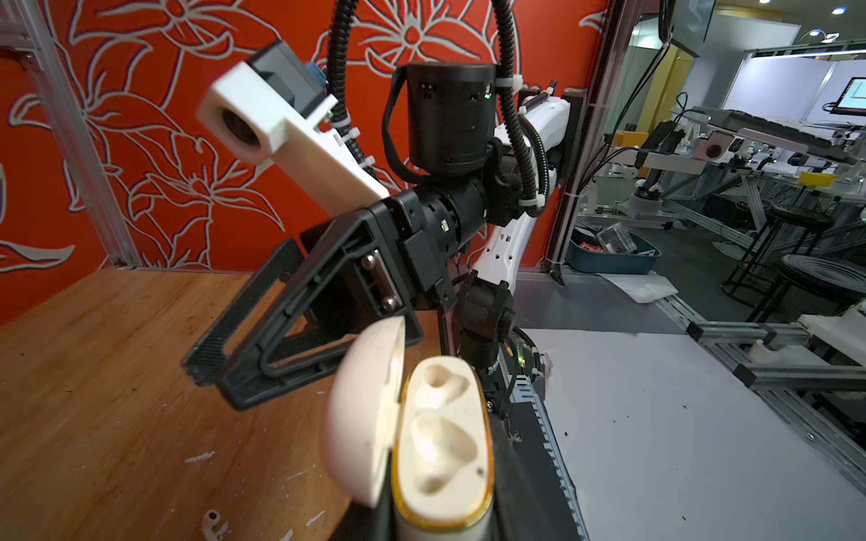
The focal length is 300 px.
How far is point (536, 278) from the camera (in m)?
0.750
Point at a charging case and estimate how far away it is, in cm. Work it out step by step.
Location: (425, 425)
Opposite edges: (321, 426), (488, 428)
Size in the image = √((488 − 321)² + (428 − 426)²) = 167 px
Real size ≈ 3.6 cm
Distance from the camera = focal length × real size ÷ size in the image = 300 × 3.6 ÷ 167 = 6.5 cm
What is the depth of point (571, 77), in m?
0.608
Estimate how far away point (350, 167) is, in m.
0.164
